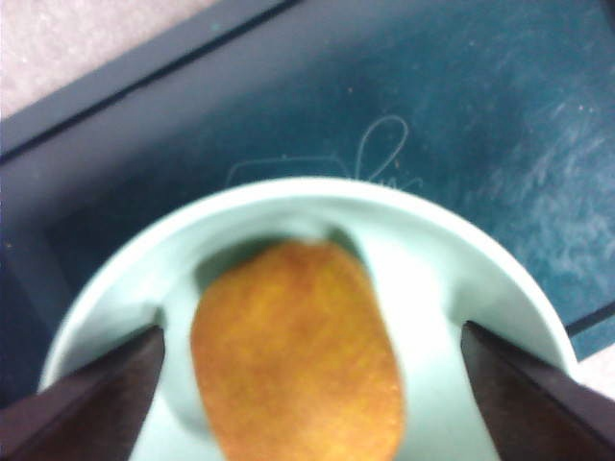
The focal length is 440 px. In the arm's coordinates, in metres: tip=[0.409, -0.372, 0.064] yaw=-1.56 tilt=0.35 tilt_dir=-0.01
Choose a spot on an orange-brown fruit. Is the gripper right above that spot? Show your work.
Orange-brown fruit: at (293, 369)
Going straight down, the gripper lands at: (318, 335)
Offset right in the picture ~ -0.006 m
Offset up in the picture ~ -0.003 m
Picture right, in the arm's axes = (cos(yaw), sin(yaw)) = (cos(-1.56), sin(-1.56)) = (0.011, -1.000)
Picture up, in the arm's axes = (-sin(yaw), cos(yaw)) = (1.000, 0.011)
Move = offset right * picture right + offset up * picture up = -0.006 * (0.011, -1.000) + (-0.003) * (1.000, 0.011) = (-0.003, 0.006) m
New position = tip + move = (0.409, -0.372) + (-0.003, 0.006) = (0.406, -0.366) m
Distance to move = sqrt((-0.003)**2 + 0.006**2) = 0.007 m
Lined up (within 0.02 m)? 0.007 < 0.02, so yes
